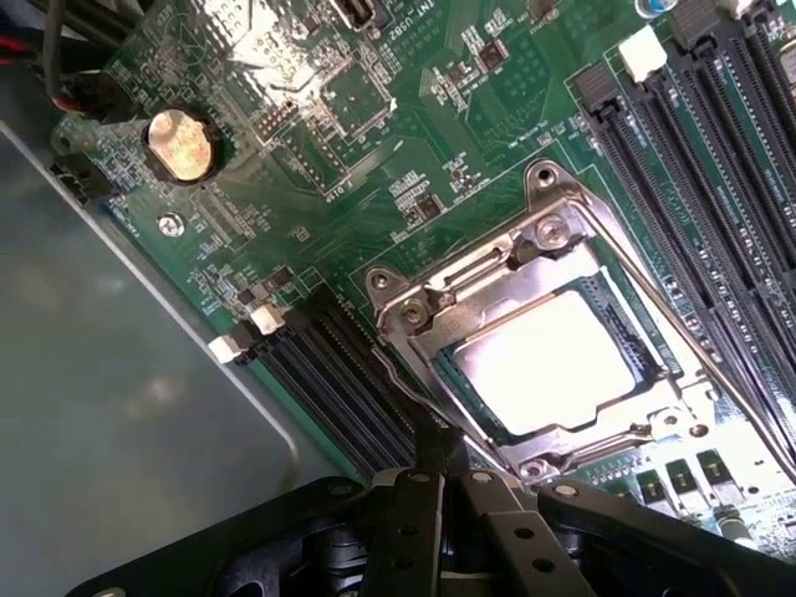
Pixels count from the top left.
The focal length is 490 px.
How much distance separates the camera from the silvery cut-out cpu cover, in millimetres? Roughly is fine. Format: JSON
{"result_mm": 142}
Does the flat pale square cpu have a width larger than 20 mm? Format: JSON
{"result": true}
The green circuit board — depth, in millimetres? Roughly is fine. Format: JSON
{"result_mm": 130}
